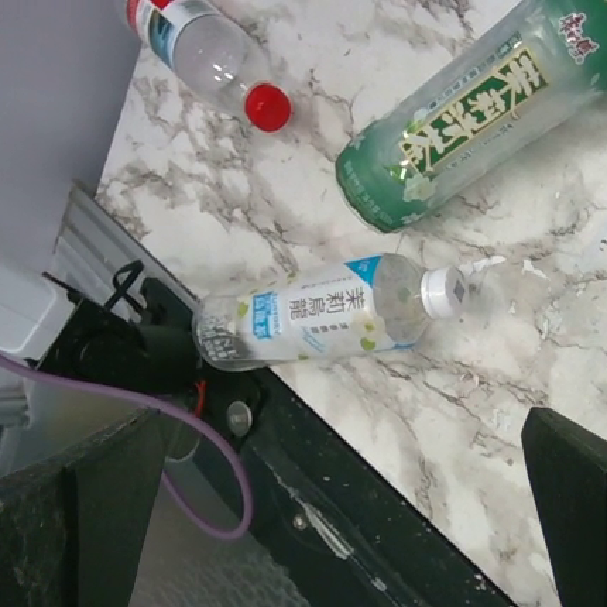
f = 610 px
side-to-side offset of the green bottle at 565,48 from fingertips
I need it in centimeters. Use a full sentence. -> Centering the tool tip on the green bottle at 565,48 calls for a sideways translation of 10.3cm to the right.
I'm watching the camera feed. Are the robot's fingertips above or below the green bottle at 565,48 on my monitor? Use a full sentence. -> In the photo, the robot's fingertips are below the green bottle at 565,48.
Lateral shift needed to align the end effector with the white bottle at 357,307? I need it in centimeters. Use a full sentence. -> For the fingers to line up with the white bottle at 357,307, the hand should shift 0.2cm to the right.
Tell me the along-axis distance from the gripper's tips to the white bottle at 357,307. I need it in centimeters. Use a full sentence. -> Along the tool axis, the white bottle at 357,307 sits beyond the tool tip by 16.9cm.
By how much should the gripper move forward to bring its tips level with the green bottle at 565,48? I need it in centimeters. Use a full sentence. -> In the gripper's forward direction, the gap from the tips to the green bottle at 565,48 measures 21.0cm.
